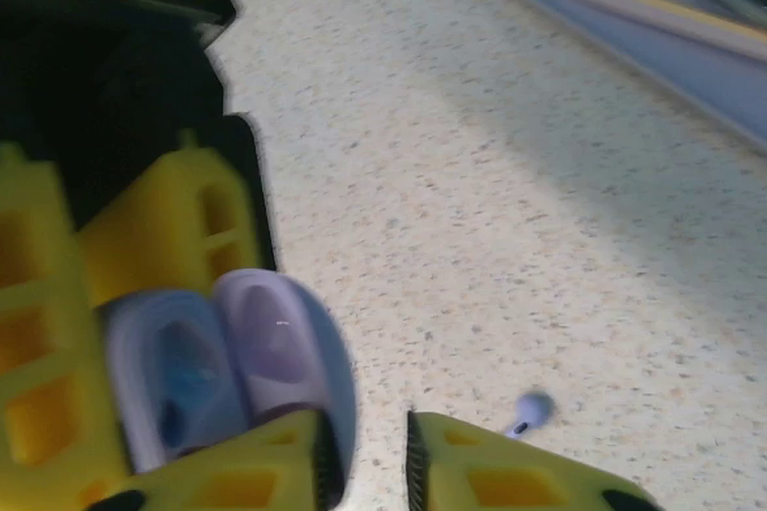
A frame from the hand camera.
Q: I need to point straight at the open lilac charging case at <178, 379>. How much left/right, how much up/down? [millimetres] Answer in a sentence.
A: The end effector points straight at the open lilac charging case at <178, 379> after shifting 31 mm to the left and 16 mm up.
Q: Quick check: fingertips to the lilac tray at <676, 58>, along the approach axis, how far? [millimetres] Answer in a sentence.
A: For the fingertips to be even with the lilac tray at <676, 58>, the arm must advance 231 mm.
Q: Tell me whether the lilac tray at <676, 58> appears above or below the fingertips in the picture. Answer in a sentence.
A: The lilac tray at <676, 58> appears above the fingertips in the picture.
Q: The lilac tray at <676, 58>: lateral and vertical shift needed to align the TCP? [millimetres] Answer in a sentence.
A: To center the lilac tray at <676, 58> on the tool axis, the gripper moves 172 mm to the right and 43 mm up.
